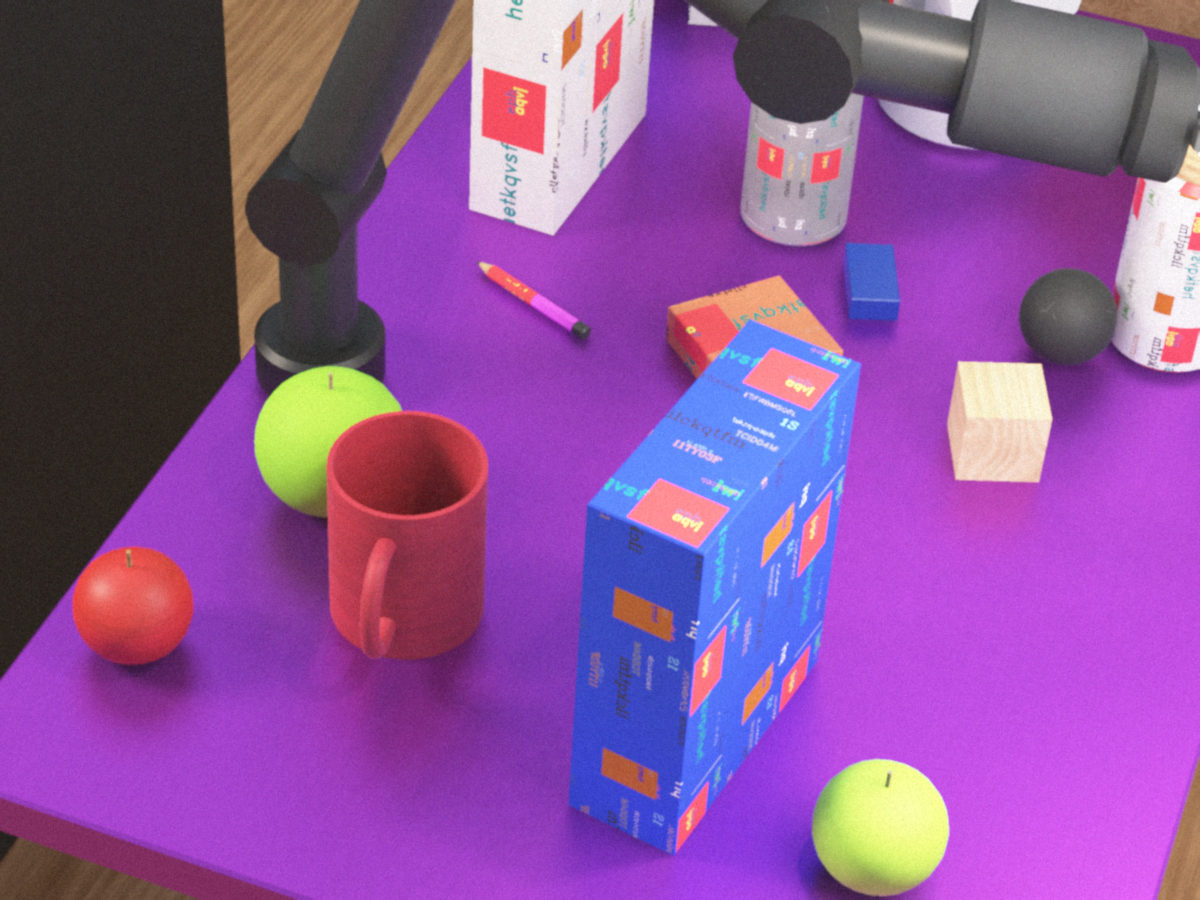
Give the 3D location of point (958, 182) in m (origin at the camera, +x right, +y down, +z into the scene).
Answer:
(0.227, -0.170, 1.769)

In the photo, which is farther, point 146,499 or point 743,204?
point 743,204

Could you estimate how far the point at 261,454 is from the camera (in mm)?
1483

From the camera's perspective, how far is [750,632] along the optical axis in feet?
4.335

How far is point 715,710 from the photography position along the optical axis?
1.319 metres

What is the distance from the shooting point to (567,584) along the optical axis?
1.485 meters

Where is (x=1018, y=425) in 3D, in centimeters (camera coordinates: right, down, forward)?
(23.0, -1.3, 153.4)

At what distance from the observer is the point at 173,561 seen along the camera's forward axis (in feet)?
4.658

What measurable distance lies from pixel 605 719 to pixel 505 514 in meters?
0.233

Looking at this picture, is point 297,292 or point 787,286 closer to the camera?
point 297,292

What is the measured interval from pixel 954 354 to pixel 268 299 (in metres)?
1.301

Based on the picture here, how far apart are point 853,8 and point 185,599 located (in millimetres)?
451

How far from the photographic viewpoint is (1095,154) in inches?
49.20

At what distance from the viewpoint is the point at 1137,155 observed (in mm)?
1231

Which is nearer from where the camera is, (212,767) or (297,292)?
(212,767)

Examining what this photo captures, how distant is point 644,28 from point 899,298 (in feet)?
0.815

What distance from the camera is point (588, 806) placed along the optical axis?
136.2 centimetres
